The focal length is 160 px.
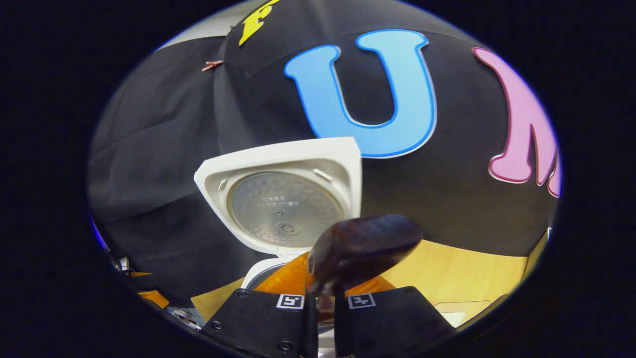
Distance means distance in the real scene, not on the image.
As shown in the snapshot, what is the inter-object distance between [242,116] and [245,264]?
71.6 cm

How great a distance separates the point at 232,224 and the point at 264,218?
0.214ft

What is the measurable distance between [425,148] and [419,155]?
0.02m

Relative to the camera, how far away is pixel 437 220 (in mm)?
315

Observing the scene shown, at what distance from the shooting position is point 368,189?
388 mm

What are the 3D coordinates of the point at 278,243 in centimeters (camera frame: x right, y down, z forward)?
(-7.3, 12.1, 26.3)

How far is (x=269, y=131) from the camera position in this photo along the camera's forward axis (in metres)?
0.46

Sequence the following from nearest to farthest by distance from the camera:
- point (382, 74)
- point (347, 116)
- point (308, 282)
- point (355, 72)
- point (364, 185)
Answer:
point (308, 282), point (382, 74), point (355, 72), point (347, 116), point (364, 185)

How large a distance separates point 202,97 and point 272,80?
0.39 m

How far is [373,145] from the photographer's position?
11.24 inches

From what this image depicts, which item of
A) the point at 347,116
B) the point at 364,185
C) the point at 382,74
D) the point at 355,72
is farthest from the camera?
the point at 364,185

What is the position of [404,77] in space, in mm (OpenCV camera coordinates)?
(130, -184, 166)

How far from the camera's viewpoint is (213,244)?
1.895 feet

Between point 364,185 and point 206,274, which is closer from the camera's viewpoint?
point 364,185

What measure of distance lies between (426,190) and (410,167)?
0.07 meters

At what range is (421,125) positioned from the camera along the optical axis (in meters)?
0.20

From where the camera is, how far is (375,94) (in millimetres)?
218

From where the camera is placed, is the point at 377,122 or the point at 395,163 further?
the point at 395,163

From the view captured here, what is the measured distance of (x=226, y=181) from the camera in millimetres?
183

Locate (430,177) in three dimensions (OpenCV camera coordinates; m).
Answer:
(0.217, -0.013, 0.259)

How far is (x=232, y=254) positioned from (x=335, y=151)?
2.429 feet

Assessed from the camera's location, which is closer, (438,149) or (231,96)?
(438,149)

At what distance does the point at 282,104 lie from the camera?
0.36 meters
